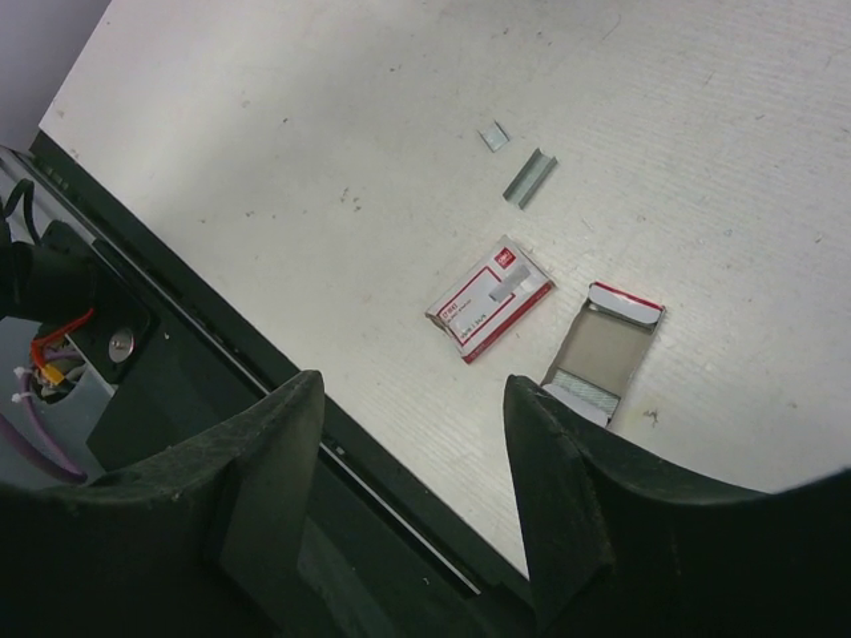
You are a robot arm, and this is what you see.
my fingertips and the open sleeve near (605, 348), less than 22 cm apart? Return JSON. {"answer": true}
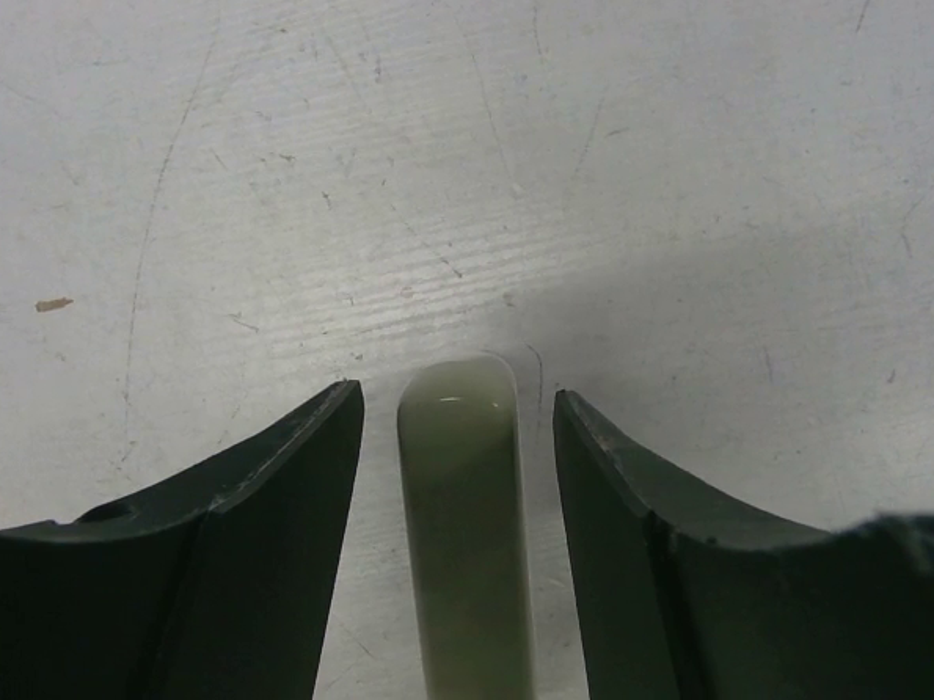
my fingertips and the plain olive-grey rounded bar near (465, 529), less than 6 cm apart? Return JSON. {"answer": true}
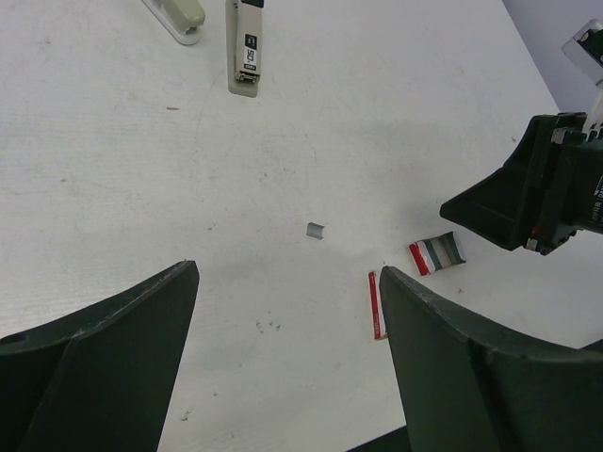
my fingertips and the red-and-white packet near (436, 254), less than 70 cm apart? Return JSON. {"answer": true}
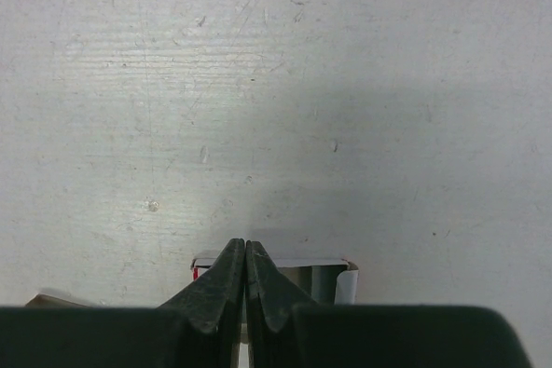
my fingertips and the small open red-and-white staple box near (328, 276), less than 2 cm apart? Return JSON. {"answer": false}
